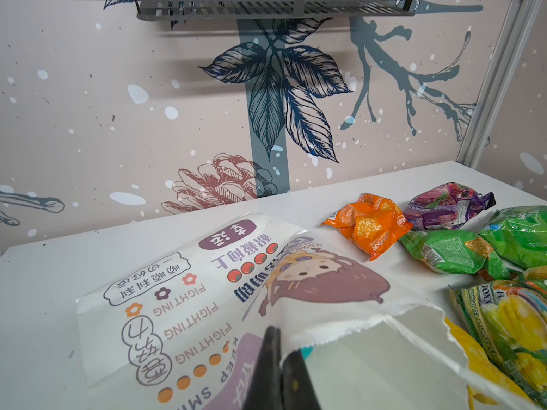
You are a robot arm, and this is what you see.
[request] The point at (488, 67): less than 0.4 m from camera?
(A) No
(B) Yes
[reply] A
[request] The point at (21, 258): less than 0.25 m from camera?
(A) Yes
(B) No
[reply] B
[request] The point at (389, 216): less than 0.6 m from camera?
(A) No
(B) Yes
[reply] B
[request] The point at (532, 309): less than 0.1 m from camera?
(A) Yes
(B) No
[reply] B
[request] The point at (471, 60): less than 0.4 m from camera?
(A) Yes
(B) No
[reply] B
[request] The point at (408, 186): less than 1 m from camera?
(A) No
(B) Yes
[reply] B
